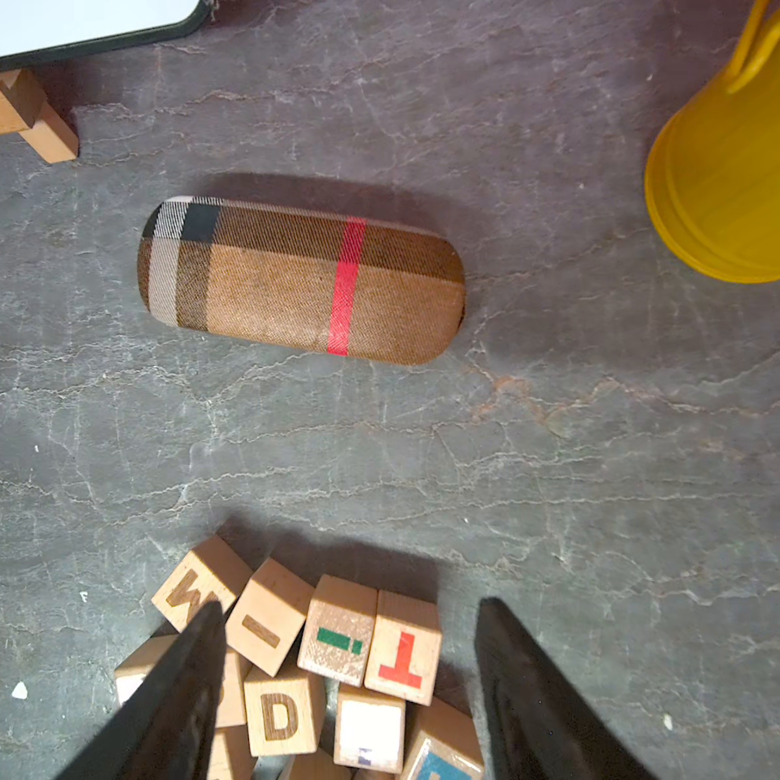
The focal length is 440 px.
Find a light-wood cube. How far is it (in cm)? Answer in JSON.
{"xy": [270, 613], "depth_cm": 19.8}
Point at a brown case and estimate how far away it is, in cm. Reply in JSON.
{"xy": [291, 277], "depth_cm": 20.0}
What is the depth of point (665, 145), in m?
0.21
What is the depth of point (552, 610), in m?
0.21
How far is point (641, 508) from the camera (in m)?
0.21
